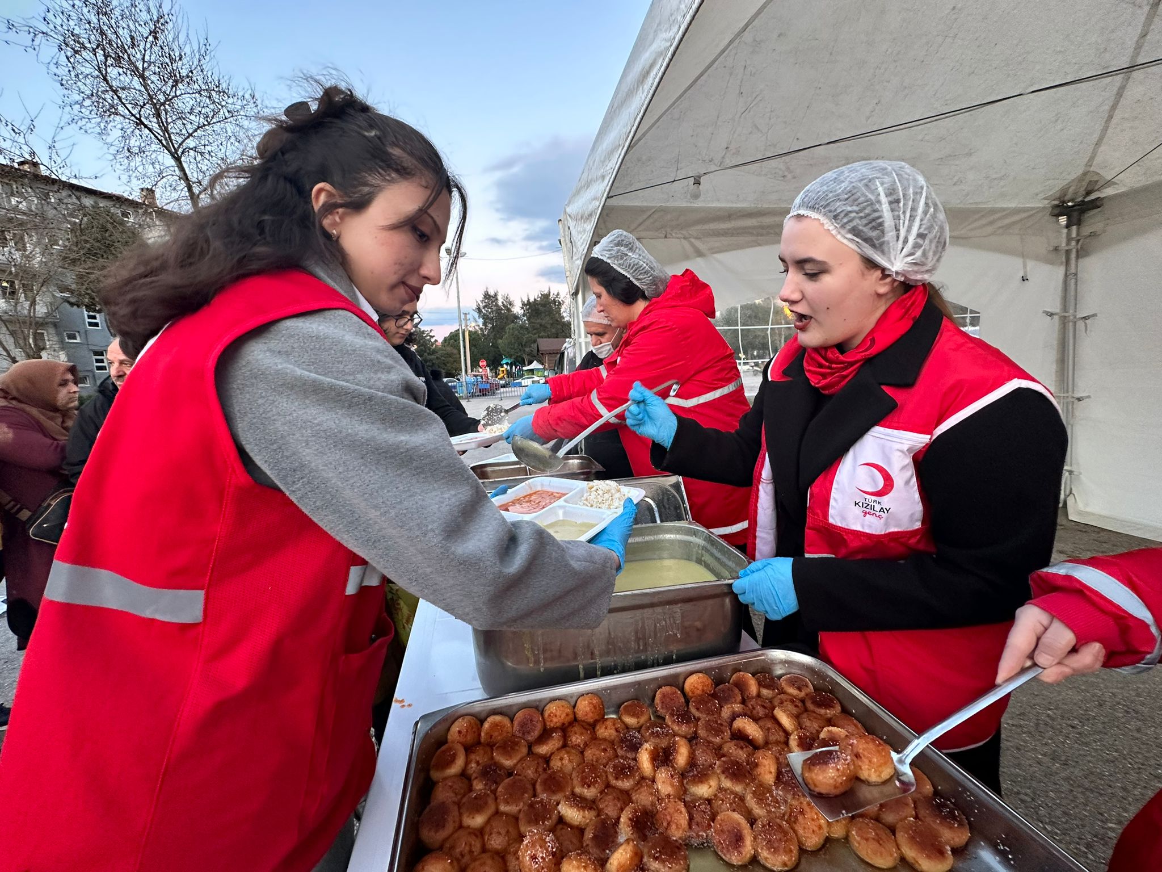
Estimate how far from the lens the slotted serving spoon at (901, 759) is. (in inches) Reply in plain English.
It's 22.1 inches away.
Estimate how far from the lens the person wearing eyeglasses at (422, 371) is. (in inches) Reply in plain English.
It's 73.4 inches away.
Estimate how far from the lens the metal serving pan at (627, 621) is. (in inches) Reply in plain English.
It's 27.0 inches away.
